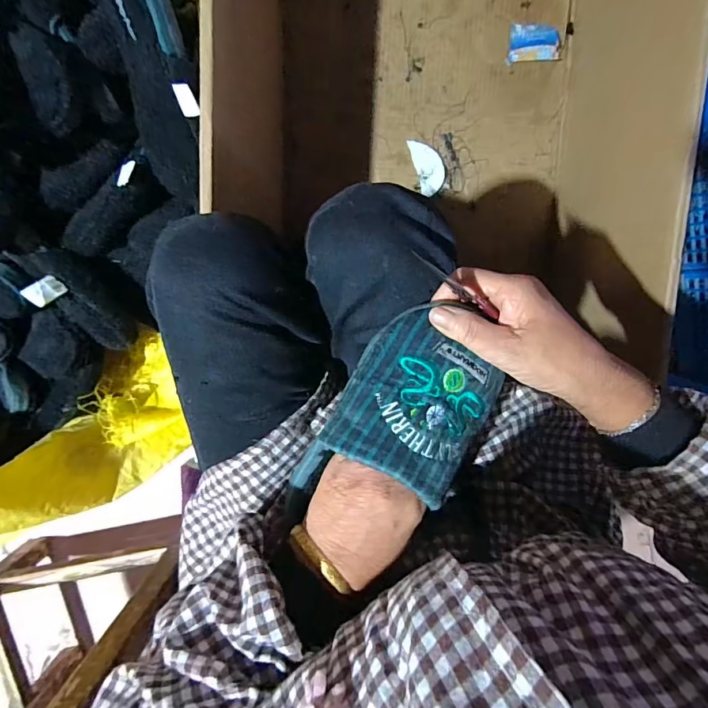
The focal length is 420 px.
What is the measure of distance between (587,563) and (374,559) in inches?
4.88

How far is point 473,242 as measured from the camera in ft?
2.28

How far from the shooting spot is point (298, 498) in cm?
31.5

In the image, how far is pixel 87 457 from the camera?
0.61m

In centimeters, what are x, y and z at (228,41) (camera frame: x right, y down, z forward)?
(-12.5, -31.9, 43.2)

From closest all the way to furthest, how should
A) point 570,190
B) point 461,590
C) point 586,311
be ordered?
point 461,590
point 586,311
point 570,190

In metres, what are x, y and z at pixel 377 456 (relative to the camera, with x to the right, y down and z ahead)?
(0.015, 0.063, 0.258)

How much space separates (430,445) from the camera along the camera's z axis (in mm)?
263

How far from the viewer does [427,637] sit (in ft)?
0.53

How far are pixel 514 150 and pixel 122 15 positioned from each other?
0.56 metres

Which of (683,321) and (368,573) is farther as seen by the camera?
(683,321)

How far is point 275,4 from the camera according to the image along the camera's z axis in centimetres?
60.9

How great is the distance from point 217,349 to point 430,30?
65.4 centimetres

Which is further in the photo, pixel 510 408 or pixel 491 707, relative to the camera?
pixel 510 408

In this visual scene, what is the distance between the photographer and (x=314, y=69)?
64.7 centimetres

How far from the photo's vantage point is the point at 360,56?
657 mm

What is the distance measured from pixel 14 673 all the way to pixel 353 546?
79.0 centimetres

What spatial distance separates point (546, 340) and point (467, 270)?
6.8cm

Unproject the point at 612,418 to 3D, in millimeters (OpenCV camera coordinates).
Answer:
(162, 40, 251)

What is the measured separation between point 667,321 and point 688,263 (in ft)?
0.66

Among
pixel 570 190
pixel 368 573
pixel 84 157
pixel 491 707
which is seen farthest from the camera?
pixel 570 190

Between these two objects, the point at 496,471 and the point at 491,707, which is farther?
the point at 496,471

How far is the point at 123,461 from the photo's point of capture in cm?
62.7
